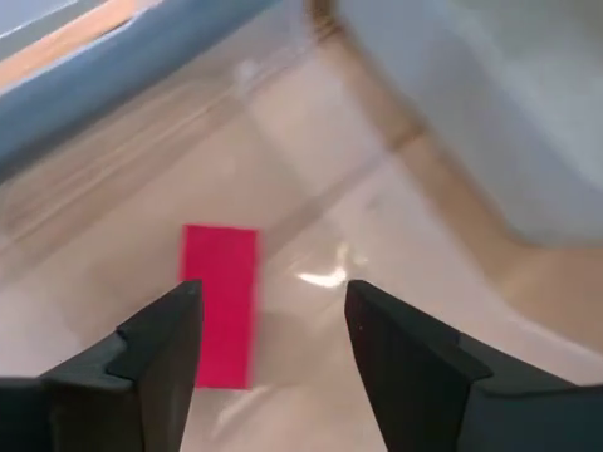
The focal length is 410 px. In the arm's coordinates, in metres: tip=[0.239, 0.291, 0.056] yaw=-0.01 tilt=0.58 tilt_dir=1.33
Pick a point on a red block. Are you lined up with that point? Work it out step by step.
Red block: pixel (220, 319)
Spot straight below the gripper: (253, 306)
Offset right in the image ≈ -0.013 m
Offset up in the image ≈ -0.005 m
Image right, in the arm's axes = (cos(yaw), sin(yaw)) = (cos(-0.01), sin(-0.01)) = (1.000, -0.010)
Image up, in the arm's axes = (-sin(yaw), cos(yaw)) = (0.010, 1.000)
Move = offset right × image right + offset up × image up = -0.013 × (1.000, -0.010) + (-0.005) × (0.010, 1.000) = (-0.013, -0.005) m
Goal = tip + move = (0.239, 0.291) + (-0.013, -0.005) = (0.226, 0.286) m
Length of the move = √((-0.013)² + (-0.005)²) = 0.014 m
Lined up (within 0.02 m)? 0.014 < 0.02, so yes
